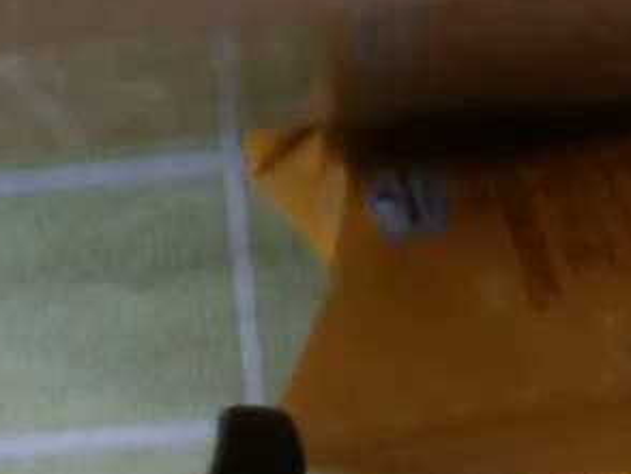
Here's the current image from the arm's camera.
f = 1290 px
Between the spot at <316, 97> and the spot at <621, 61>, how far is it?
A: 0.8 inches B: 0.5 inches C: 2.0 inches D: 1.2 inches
D: 1.2 inches
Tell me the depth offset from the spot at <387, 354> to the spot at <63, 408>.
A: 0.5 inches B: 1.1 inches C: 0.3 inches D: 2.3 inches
D: 2.3 inches
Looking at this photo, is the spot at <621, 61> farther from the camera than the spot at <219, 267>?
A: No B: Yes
A: No
